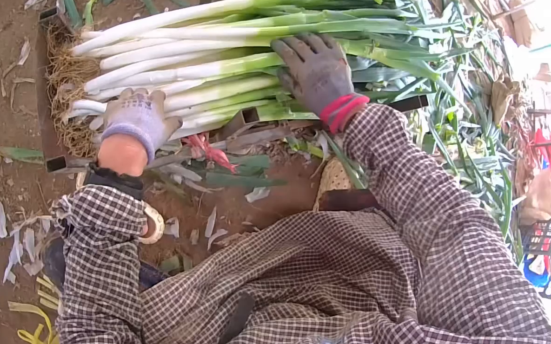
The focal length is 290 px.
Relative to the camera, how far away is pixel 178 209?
74.4 cm

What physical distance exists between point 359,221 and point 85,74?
587mm

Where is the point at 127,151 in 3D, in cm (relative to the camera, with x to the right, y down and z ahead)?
(-14.6, -2.0, 25.6)

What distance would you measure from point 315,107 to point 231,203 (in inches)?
18.00

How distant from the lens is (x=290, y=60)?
404 mm

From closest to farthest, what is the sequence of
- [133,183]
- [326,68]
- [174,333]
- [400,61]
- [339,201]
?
[133,183] → [174,333] → [326,68] → [400,61] → [339,201]

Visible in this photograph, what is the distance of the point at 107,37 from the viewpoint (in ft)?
1.238

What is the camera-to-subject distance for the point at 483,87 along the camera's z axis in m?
1.254

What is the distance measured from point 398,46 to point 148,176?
66.2 cm

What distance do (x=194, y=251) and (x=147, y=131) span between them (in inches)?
21.94

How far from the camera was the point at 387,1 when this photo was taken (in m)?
0.507

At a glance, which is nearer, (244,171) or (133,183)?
(133,183)

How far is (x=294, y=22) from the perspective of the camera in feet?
1.413

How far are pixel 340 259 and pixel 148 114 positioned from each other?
45.6cm

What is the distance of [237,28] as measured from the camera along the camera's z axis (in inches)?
16.78

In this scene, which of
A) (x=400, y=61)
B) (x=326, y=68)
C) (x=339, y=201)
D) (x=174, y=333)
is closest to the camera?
(x=174, y=333)

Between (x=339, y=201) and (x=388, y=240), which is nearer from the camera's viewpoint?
(x=388, y=240)

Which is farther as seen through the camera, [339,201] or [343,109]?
[339,201]

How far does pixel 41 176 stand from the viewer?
1.973 ft

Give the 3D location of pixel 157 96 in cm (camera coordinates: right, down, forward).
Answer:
(-15.0, -9.7, 33.4)

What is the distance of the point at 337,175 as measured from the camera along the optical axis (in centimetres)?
83.9

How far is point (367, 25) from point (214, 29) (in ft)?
0.822

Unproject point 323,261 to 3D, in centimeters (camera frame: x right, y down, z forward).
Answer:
(10.2, 18.9, 58.1)
